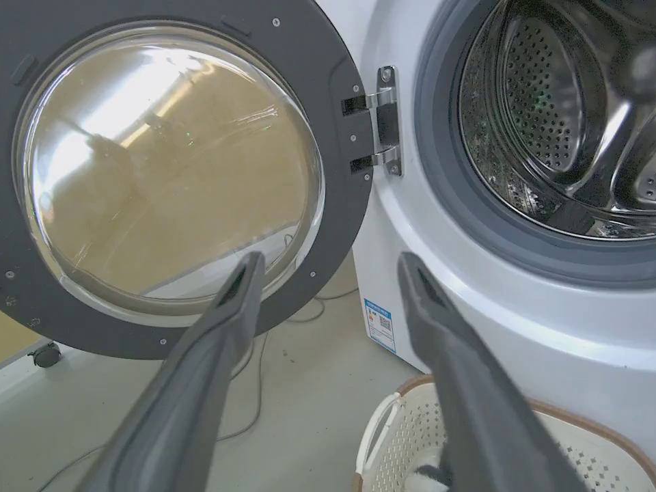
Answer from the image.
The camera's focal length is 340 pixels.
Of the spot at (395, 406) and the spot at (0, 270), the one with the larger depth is the spot at (395, 406).
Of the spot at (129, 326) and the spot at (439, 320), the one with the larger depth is the spot at (129, 326).
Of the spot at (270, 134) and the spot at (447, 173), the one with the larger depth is the spot at (447, 173).
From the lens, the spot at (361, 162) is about 436 mm away.
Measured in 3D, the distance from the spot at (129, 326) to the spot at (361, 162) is 348 mm.
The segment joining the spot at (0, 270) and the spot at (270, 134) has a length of 301 mm.
